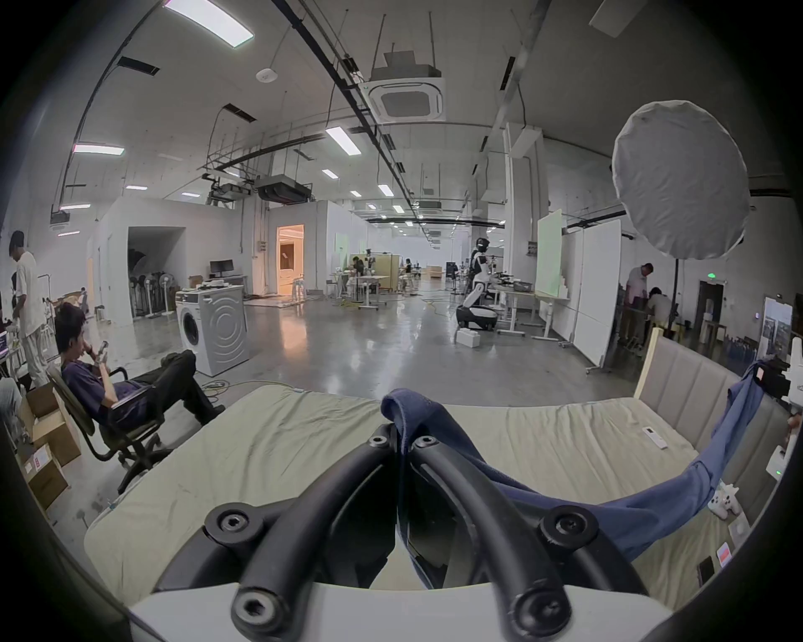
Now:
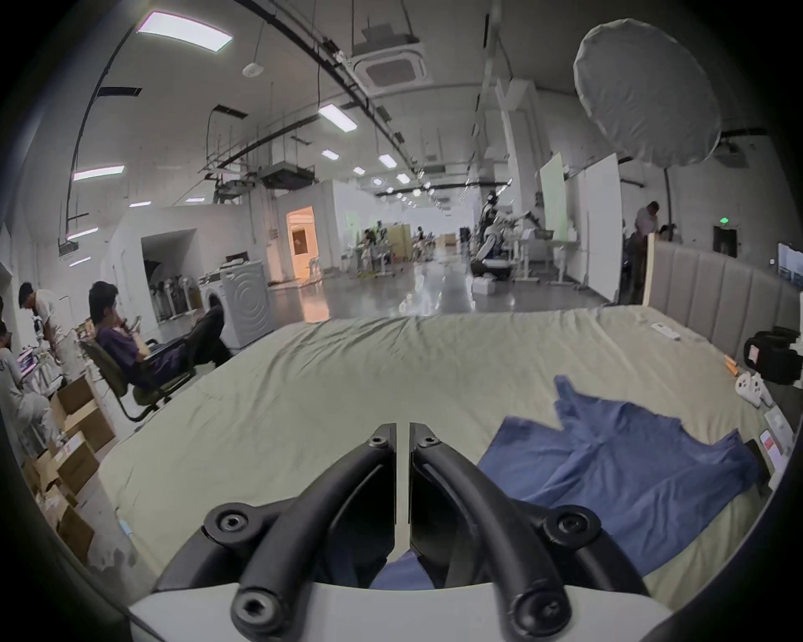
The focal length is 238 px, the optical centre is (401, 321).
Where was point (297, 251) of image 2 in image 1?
[283, 265]
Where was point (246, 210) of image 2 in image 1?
[238, 216]
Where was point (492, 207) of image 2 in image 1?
[483, 254]
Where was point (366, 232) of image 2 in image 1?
[355, 260]
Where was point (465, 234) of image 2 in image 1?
[451, 270]
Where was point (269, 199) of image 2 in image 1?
[262, 210]
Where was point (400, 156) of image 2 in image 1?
[398, 185]
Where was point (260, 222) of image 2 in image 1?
[250, 232]
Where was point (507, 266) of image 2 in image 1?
[494, 315]
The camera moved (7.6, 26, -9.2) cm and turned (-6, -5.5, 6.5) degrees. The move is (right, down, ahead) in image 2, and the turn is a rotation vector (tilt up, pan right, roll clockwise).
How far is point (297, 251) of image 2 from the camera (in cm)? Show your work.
In image 1: (283, 265)
Lens distortion: too large to triangulate
Estimated depth ≈ 708.0 cm
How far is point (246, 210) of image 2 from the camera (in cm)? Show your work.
In image 1: (238, 216)
Lens distortion: too large to triangulate
Estimated depth ≈ 606.9 cm
